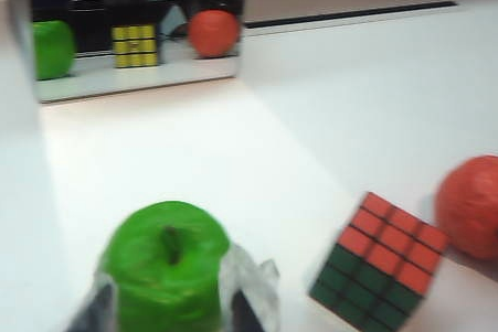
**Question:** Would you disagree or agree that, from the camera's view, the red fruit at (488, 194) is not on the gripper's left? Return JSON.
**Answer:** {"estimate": "agree"}

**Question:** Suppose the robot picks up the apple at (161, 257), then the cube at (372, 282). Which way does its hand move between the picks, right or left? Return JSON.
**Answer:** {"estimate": "right"}

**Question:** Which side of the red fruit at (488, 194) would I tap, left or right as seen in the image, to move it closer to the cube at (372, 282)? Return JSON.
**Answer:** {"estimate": "right"}

